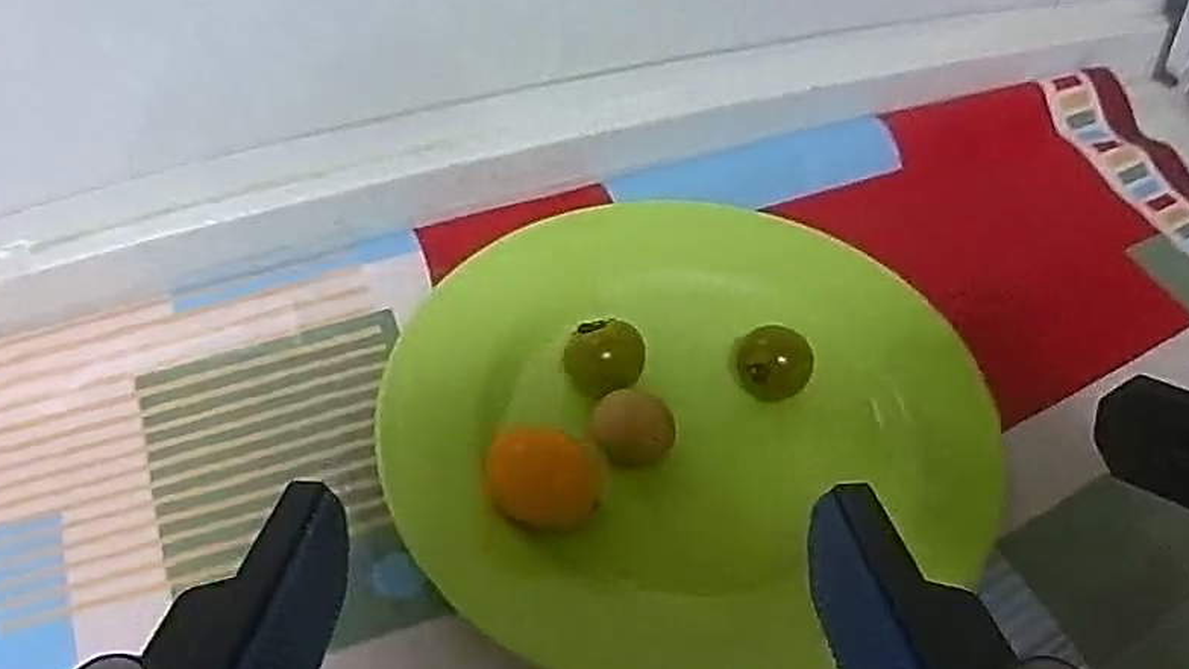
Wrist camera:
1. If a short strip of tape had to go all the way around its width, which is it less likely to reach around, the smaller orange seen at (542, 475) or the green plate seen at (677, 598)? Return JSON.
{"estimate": "the green plate"}
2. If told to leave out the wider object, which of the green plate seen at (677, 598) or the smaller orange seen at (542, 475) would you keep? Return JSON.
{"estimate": "the smaller orange"}
